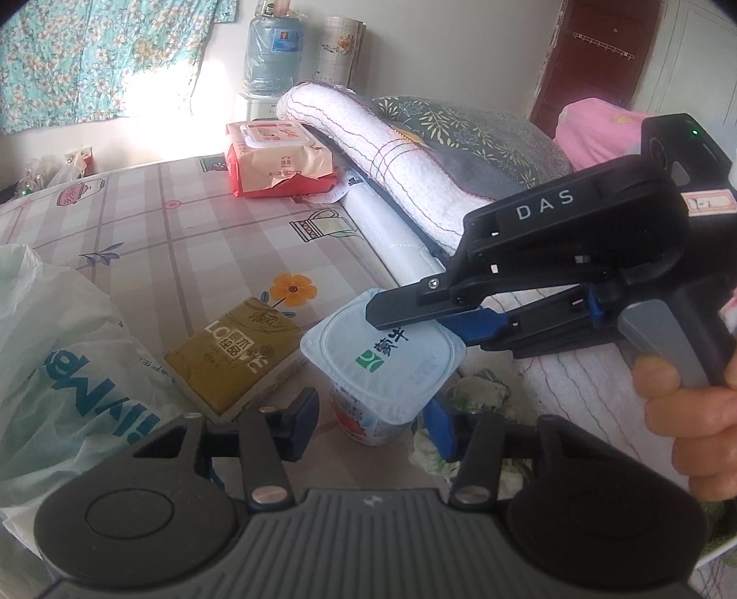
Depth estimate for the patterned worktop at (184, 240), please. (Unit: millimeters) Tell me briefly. Around 273 mm.
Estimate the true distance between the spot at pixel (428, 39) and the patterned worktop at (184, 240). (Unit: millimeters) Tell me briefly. It's about 1987 mm.
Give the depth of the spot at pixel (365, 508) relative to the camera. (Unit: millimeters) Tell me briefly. That's 57 mm.
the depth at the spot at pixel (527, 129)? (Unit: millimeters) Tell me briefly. Somewhere near 545 mm.
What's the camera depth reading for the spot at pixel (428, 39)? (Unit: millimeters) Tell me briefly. 1480 mm from the camera.
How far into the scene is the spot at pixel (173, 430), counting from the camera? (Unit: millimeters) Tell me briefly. About 82 mm from the camera.
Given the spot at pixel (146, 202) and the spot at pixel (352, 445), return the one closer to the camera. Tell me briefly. The spot at pixel (352, 445) is nearer the lens.
